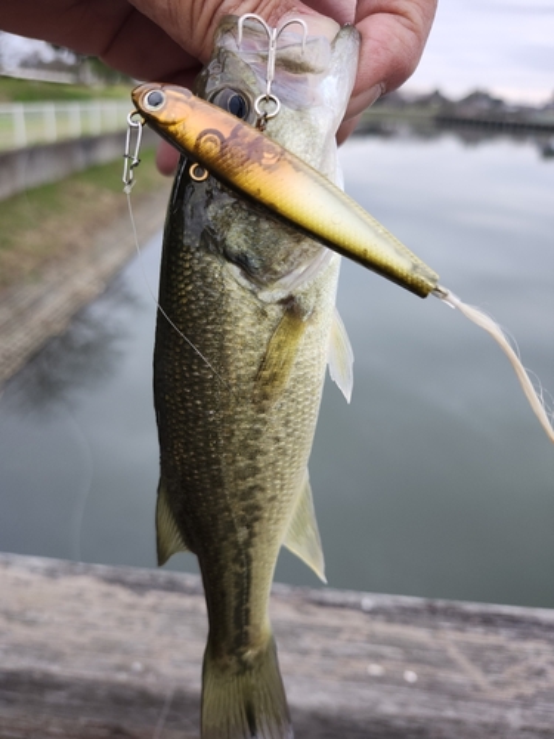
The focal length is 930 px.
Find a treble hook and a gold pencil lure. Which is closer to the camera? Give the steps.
Treble hook: at (271, 62), depth ≈ 28.4 cm
Gold pencil lure: at (278, 182), depth ≈ 24.5 cm
Depths: 24.5 < 28.4
Answer: gold pencil lure
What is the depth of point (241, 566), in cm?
34.8
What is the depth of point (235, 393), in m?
0.31
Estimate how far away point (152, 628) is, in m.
0.42
